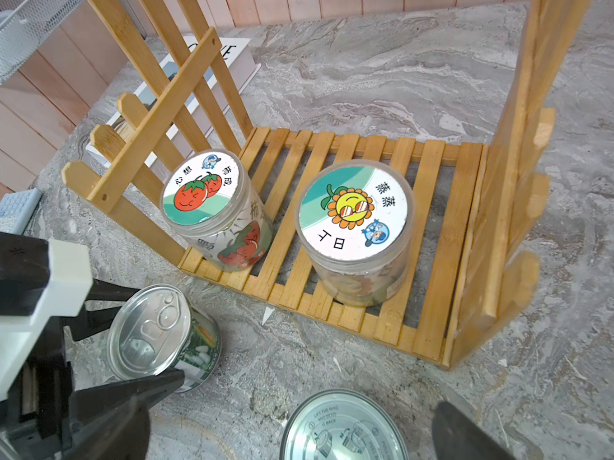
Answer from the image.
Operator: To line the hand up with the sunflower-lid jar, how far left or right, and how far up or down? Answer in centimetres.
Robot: Right 4.3 centimetres, then up 1.0 centimetres.
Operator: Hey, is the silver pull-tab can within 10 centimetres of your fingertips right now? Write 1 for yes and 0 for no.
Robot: 0
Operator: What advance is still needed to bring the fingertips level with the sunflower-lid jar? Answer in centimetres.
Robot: 13.4 centimetres.
